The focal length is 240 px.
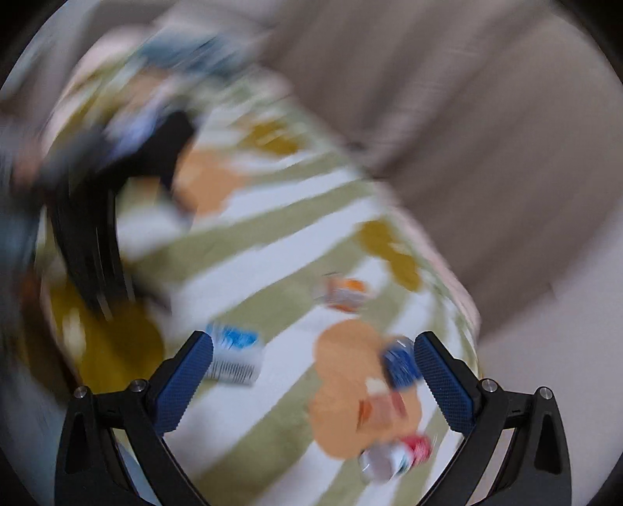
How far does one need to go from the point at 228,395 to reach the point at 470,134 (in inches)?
42.33

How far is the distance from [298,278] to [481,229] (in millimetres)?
856

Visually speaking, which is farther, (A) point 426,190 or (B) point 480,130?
(A) point 426,190

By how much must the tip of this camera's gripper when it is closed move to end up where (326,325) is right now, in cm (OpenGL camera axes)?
(2.0, -5.9, -23.7)

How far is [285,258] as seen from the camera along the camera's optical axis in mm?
421

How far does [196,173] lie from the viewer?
1.363 feet

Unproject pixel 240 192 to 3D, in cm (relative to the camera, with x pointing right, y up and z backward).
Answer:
(-14.7, 14.8, -45.6)

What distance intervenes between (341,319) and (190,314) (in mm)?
233

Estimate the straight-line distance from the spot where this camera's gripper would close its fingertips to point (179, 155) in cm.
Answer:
13.4

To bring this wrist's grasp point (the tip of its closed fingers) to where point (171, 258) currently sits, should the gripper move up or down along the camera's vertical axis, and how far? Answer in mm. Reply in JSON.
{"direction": "up", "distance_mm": 46}

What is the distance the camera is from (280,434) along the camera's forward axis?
241 millimetres

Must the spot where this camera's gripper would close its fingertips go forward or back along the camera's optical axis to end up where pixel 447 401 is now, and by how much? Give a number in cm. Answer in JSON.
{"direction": "back", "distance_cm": 5.4}

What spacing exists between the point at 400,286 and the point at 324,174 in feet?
1.196

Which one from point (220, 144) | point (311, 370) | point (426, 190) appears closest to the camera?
point (311, 370)

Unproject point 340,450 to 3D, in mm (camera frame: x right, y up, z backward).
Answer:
(37, -254, -255)

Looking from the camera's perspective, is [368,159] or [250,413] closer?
[250,413]

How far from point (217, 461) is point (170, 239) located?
31.2cm

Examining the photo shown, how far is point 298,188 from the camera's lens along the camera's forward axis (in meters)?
0.553

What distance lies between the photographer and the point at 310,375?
0.306 m

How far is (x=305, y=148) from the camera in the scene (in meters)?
0.688

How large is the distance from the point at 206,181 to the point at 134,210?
0.161 metres

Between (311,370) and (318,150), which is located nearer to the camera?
(311,370)

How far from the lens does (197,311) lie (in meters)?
0.291

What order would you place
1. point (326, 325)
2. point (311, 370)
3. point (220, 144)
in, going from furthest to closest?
point (220, 144) > point (326, 325) > point (311, 370)

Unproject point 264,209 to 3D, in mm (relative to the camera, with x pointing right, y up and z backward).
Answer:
(-96, 110, -464)

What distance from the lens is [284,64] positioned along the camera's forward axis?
90.5cm

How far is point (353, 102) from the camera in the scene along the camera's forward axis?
824mm
